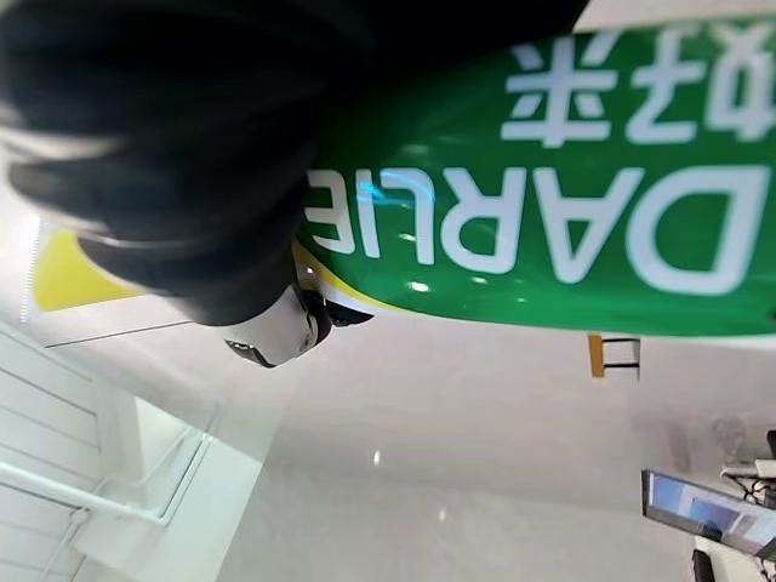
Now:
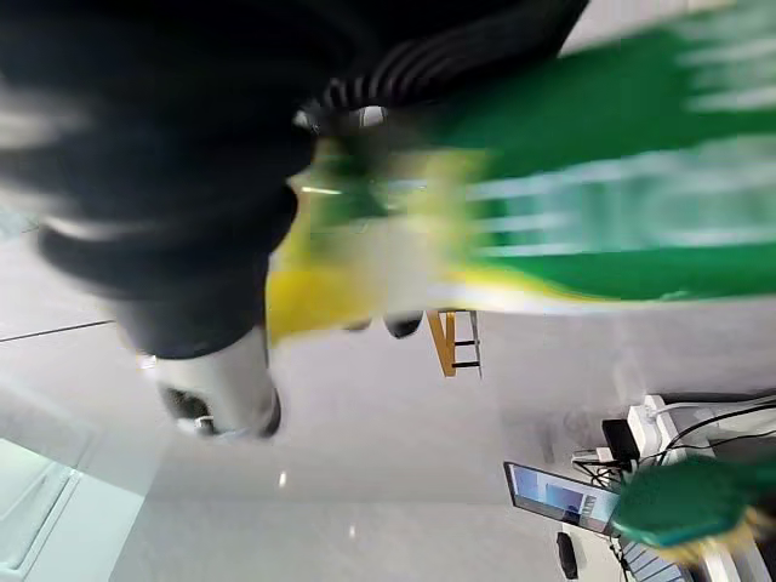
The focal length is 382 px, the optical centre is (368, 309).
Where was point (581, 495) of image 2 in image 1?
[737, 513]
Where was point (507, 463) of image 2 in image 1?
[647, 472]
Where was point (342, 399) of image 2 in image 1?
[453, 389]
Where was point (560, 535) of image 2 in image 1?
[696, 552]
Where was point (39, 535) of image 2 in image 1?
[178, 488]
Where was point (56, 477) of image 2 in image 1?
[191, 439]
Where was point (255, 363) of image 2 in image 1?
moved
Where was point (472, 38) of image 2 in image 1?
on the gripper
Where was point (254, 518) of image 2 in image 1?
[357, 493]
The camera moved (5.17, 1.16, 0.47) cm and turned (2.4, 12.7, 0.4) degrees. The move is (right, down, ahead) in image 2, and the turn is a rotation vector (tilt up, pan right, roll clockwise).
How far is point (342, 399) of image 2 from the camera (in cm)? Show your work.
Same point in image 1: (453, 389)
Lens distortion: small
Without the rotation = (453, 389) rotated by (-2.4, -12.7, -0.4) degrees = (368, 403)
Disparity in x = 368 - 342 = 26 px
Pixels from centre = 368 - 368 = 0 px
Depth = (focal length * move right - pixels from centre * move ahead) / disparity = (382 * 5.17 - 0 * 0.47) / 26 = (1974.94 - 0) / 26 = 1974.94 / 26 = 76.0 cm
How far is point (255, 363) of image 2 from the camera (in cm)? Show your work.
Same point in image 1: it moved, so can't triangulate
Depth by eye ≈ 13.9 cm
